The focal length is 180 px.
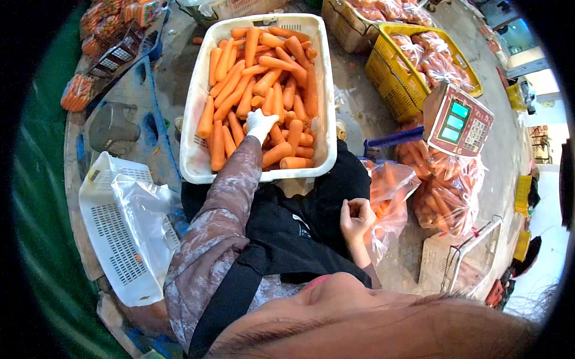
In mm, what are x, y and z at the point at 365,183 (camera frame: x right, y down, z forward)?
(192, -4, 467)

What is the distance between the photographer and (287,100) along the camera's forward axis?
656 millimetres

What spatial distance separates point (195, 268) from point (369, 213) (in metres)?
0.346

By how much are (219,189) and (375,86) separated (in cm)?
95.8

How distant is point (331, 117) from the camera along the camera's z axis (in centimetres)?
49.0

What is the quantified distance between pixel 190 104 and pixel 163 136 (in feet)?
1.203

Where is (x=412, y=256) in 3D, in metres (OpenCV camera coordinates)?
(0.733, 0.442, 0.902)

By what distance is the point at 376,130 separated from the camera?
33.80 inches

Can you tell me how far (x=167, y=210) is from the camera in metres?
0.620

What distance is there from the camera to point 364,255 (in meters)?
0.411

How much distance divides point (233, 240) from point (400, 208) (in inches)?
26.51

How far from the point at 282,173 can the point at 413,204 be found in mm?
768

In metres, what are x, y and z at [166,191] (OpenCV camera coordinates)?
(-0.518, 0.024, 0.621)

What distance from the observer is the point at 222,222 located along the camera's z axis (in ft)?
0.878

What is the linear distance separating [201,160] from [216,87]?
11.37 inches

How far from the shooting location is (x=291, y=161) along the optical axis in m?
0.582

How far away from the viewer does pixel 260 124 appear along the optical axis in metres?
0.535

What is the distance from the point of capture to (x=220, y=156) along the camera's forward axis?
2.012ft
